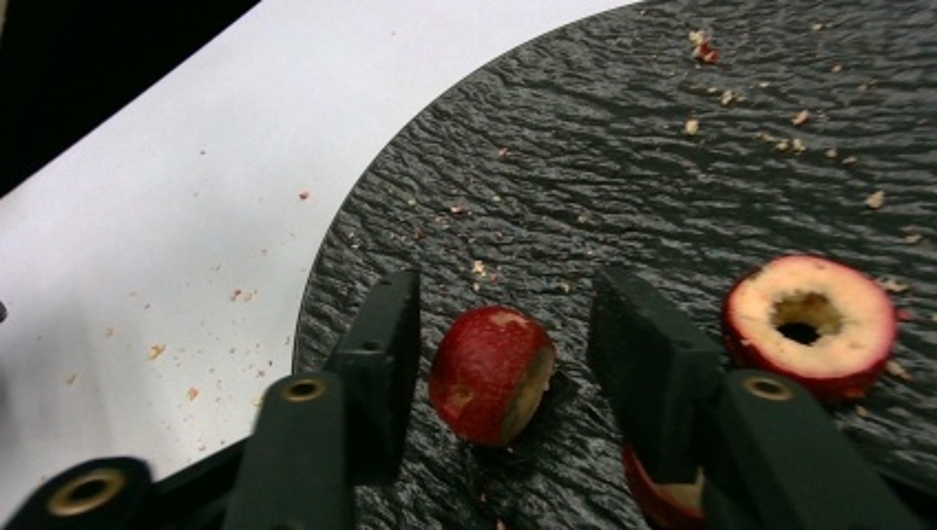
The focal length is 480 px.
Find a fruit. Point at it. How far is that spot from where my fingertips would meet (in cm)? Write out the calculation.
Where the fingertips would meet: at (505, 292), depth ≈ 11.2 cm
Fruit: at (496, 354), depth ≈ 9.0 cm
Forward = object depth - fingertip depth = 9.0 - 11.2 = -2.2 cm
Right of the fingertips ≈ -0.4 cm
Down from the fingertips ≈ 1.0 cm
Distance = √(forward² + right² + down²) = √((-2.2)² + (-0.4)² + 1.0²) = 2.4 cm
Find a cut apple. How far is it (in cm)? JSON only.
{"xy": [668, 502], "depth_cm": 7.2}
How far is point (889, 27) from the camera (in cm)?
13.0
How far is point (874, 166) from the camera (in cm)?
11.9
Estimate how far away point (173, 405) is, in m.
0.185
